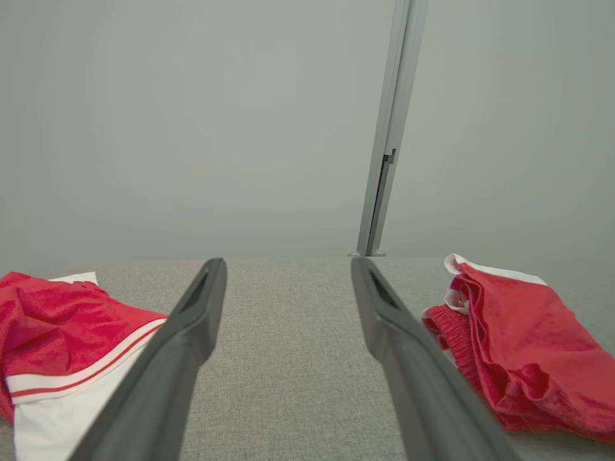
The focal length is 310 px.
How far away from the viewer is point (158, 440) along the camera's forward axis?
2.08 inches

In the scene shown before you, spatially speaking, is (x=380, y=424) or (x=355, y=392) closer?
(x=380, y=424)

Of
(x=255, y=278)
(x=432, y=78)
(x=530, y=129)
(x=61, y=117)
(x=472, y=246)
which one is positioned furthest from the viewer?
(x=472, y=246)

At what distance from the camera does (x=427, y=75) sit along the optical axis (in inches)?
27.33

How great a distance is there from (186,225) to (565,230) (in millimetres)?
1033

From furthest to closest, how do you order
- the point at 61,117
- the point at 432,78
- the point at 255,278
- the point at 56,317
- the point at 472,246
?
the point at 472,246 → the point at 432,78 → the point at 61,117 → the point at 255,278 → the point at 56,317

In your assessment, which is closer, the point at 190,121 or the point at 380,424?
the point at 380,424

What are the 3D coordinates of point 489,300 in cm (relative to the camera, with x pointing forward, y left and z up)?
(26.8, -15.5, -6.0)

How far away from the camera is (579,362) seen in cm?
24.6

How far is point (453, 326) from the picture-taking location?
0.270 meters

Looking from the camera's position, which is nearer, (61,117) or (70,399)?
(70,399)

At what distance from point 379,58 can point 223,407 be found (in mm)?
679

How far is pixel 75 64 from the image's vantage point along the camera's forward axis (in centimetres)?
55.2

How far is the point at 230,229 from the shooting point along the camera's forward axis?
72.6 centimetres

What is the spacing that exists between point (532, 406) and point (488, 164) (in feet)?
2.356

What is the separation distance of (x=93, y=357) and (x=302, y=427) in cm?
17.4

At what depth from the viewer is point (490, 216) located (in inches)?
33.49

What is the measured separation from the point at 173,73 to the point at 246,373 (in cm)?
57.1

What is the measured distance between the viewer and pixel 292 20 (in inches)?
23.60

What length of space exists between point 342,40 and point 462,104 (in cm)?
31.2

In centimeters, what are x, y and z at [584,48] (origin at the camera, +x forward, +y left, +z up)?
(71.7, -62.9, 41.5)

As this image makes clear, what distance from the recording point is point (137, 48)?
1.854 ft

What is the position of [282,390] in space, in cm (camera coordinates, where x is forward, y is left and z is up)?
(24.3, 2.0, -12.7)
